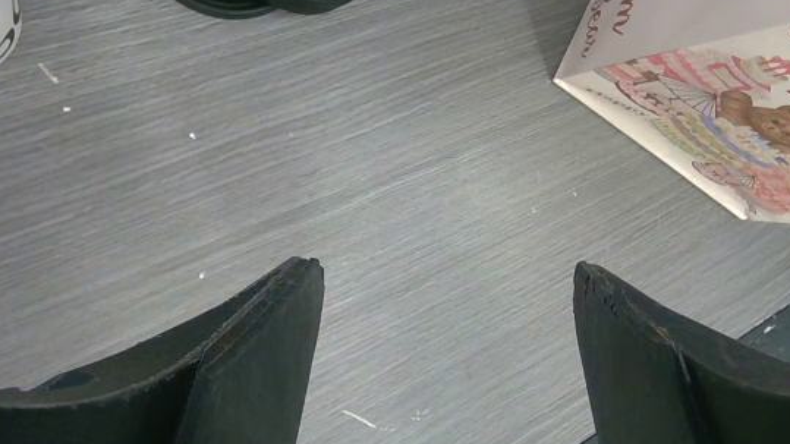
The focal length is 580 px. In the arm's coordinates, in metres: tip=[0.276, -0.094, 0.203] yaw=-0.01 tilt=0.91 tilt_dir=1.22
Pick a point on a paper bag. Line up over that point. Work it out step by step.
Paper bag: at (748, 43)
Going straight down, the gripper lands at: (314, 223)
Gap right in the picture ≈ 0.163 m
Gap up in the picture ≈ 0.085 m
Picture right, in the arm's axes = (cos(yaw), sin(yaw)) = (cos(-0.01), sin(-0.01)) = (1.000, -0.010)
Picture up, in the arm's axes = (-sin(yaw), cos(yaw)) = (0.010, 1.000)
Move = gap right × picture right + gap up × picture up = 0.163 × (1.000, -0.010) + 0.085 × (0.010, 1.000) = (0.164, 0.083) m
Goal = tip + move = (0.276, -0.094) + (0.164, 0.083) = (0.440, -0.011) m
Length of the move = √(0.164² + 0.083²) = 0.184 m
Lined up already (within 0.02 m)? 0.184 ≥ 0.02, so no
